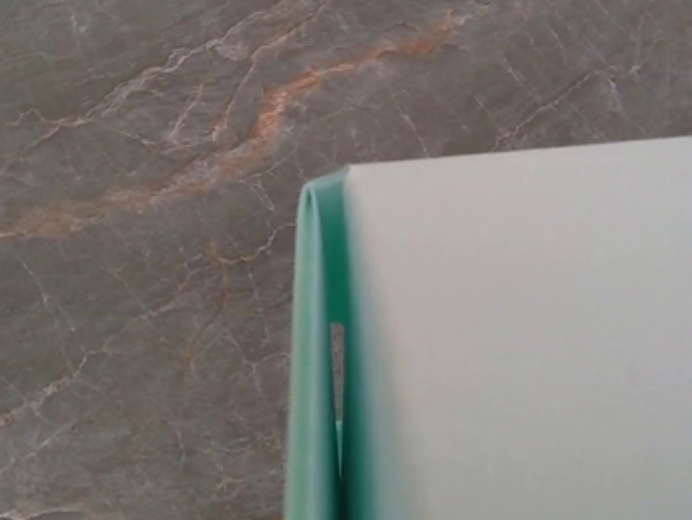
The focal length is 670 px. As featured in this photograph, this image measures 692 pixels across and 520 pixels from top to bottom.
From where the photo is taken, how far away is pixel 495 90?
0.240 metres

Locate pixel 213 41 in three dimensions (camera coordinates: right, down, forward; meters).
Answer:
(-0.044, -0.073, 0.227)

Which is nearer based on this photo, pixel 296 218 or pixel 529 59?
pixel 296 218

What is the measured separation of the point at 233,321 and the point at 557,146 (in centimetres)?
13.0

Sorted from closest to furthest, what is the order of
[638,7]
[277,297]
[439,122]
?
[277,297] → [439,122] → [638,7]

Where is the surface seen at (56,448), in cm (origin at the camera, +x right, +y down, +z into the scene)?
(-8.1, 5.3, 18.3)

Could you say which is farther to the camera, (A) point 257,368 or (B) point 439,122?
(B) point 439,122

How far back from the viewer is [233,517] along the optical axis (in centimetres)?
18.5

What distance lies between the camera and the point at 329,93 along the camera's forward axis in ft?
0.750

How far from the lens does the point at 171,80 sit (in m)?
0.220

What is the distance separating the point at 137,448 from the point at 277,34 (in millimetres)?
143

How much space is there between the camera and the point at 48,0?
0.221 m

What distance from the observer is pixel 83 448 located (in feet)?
0.603

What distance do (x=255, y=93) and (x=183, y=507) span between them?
0.434 feet

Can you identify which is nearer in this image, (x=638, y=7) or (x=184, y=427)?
(x=184, y=427)

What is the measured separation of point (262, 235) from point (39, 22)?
10.0 cm

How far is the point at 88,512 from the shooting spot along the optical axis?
0.588 feet

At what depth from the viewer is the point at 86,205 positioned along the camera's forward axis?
204mm

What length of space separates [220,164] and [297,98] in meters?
0.035

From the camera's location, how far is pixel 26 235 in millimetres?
198

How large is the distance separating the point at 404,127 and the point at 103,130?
9.8 cm

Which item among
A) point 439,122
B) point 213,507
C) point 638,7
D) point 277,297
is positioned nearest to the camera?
point 213,507

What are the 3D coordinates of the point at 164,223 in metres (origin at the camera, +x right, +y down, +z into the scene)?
(-0.056, -0.011, 0.206)
